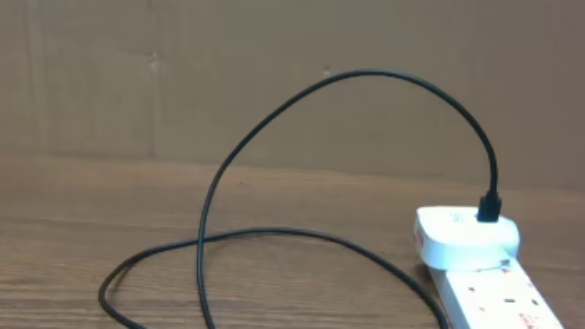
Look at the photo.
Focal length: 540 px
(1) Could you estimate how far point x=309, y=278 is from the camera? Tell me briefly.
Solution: Depth: 0.433 m.
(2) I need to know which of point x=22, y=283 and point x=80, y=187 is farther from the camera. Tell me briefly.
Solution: point x=80, y=187
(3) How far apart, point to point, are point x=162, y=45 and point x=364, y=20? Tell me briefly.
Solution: Around 0.217 m.
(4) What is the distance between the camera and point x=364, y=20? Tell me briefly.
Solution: Depth: 0.579 m.
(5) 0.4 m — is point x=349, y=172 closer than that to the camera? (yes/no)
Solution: No.
